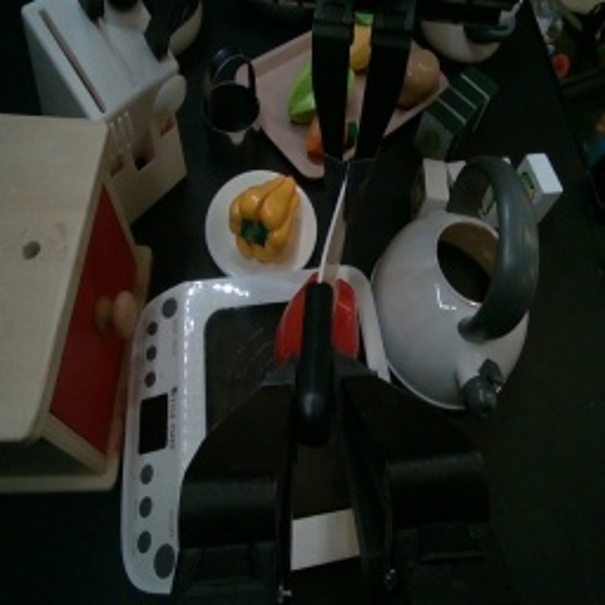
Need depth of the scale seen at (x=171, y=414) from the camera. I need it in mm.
The depth is 244 millimeters.
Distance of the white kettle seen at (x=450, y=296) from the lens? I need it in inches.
Close to 9.7 inches.
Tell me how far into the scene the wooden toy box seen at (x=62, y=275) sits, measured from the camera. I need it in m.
The camera is 0.185 meters from the wooden toy box seen at (x=62, y=275).
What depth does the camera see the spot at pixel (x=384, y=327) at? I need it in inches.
10.9 inches from the camera.
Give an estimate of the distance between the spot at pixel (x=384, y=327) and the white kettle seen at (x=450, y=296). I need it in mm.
~51 millimeters
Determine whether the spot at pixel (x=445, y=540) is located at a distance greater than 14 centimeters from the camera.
no
